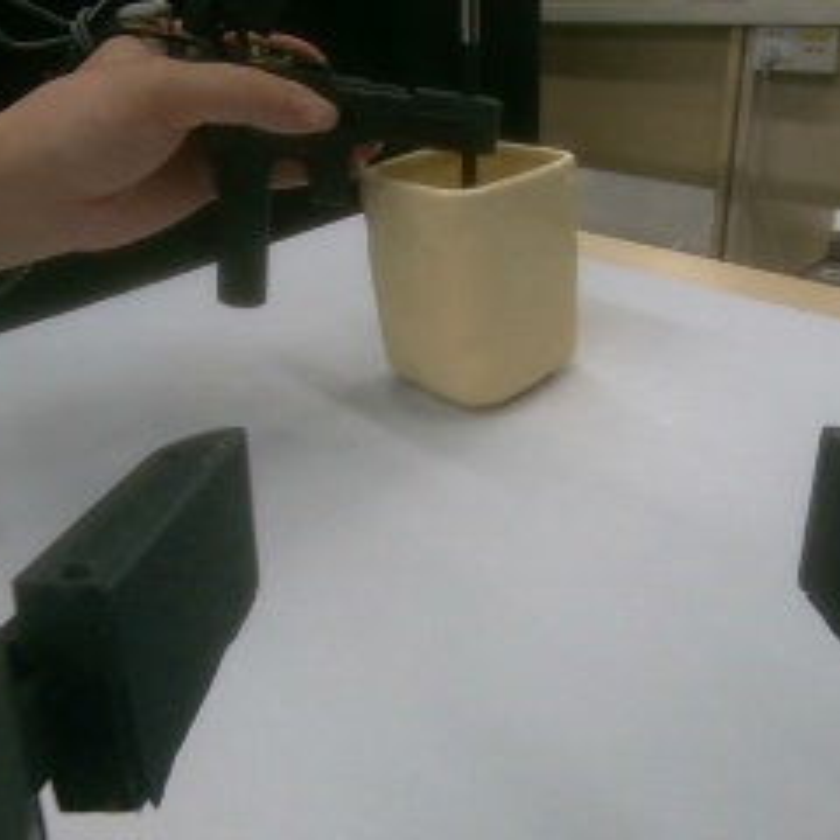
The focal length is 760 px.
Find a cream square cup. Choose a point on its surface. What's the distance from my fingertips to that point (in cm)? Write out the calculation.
Where the fingertips would meet: pixel (521, 464), depth ≈ 11.2 cm
Cream square cup: pixel (470, 246), depth ≈ 33.1 cm
Ahead = object depth - fingertip depth = 33.1 - 11.2 = 21.9 cm
Right of the fingertips ≈ -0.5 cm
Down from the fingertips ≈ -8.2 cm
Total distance = sqrt(ahead^2 + right^2 + down^2) = sqrt(21.9^2 + (-0.5)^2 + (-8.2)^2) = 23.4 cm
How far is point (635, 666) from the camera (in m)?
0.243
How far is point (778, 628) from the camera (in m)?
0.252
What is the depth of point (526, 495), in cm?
32.3
